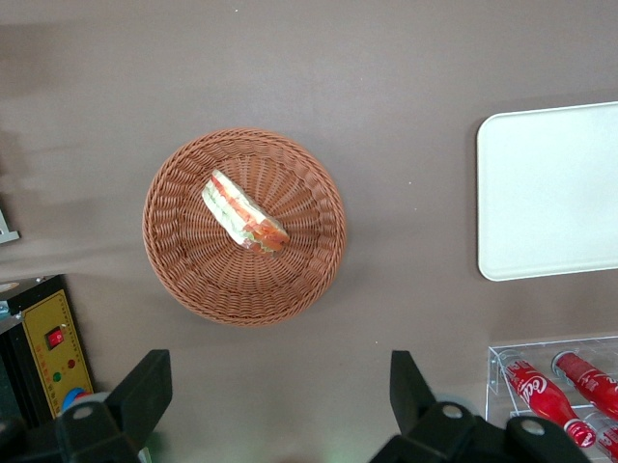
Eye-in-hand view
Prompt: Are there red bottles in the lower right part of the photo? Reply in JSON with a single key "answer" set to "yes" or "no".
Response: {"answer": "yes"}

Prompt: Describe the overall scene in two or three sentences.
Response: A round woven basket with a wrapped sandwich in it sits on a grey surface, with a pale rectangular tray to its right. Red bottles lie in a clear container at the lower right, and a black and yellow device with a red switch is at the lower left. Two dark gripper fingers reach in from the bottom edge.

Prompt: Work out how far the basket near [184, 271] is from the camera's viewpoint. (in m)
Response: Approx. 0.581 m.

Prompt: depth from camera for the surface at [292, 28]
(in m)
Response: Approx. 0.536 m.

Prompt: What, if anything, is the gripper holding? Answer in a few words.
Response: Nothing, it is empty.

